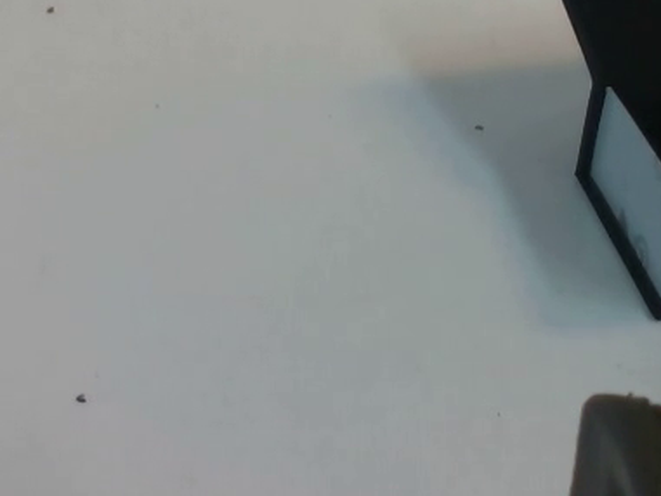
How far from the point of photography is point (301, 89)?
38.7cm

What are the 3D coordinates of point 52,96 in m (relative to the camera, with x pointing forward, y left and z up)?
(0.389, 0.104, 0.057)

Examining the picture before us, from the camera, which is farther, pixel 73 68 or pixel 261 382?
pixel 73 68

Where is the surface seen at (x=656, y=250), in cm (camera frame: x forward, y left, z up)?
(30.2, -9.1, -0.1)

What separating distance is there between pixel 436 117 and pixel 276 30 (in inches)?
3.33

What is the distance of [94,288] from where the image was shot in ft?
1.03

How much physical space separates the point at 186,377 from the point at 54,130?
130mm

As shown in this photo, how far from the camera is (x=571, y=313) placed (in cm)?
30.3

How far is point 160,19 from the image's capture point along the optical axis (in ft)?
1.40

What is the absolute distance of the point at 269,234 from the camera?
1.081 feet

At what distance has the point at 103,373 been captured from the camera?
289mm

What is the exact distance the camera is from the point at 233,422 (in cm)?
27.6

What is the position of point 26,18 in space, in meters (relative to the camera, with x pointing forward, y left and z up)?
(0.431, 0.126, 0.096)

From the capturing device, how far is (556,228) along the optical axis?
1.081ft

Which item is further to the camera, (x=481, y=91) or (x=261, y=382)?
(x=481, y=91)

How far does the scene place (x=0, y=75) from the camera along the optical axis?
1.311 ft

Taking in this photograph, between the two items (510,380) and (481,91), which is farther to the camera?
(481,91)

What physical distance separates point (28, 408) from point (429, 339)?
0.11 meters

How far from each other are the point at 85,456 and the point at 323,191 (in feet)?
0.40

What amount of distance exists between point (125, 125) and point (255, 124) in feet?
0.15
